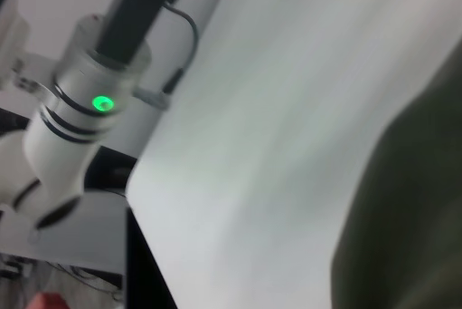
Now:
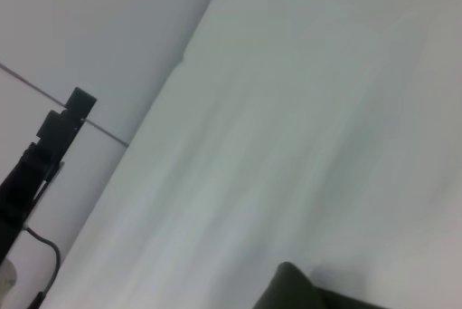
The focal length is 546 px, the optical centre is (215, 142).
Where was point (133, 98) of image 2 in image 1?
out of view
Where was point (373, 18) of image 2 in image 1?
out of view
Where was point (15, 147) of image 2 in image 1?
out of view
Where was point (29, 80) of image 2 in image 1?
out of view
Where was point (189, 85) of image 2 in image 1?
out of view
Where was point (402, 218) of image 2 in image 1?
out of view
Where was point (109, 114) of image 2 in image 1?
out of view
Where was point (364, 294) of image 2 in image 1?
out of view
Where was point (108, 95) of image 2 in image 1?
out of view
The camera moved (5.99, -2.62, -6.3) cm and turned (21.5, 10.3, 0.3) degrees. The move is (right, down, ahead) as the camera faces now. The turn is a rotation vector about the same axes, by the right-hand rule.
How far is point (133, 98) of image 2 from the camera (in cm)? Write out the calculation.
Match in image 1: out of view, so can't triangulate
Depth by eye ~ 87.6 cm
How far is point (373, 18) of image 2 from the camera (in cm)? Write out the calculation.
Match in image 1: out of view, so can't triangulate
Depth by eye ~ 51.7 cm
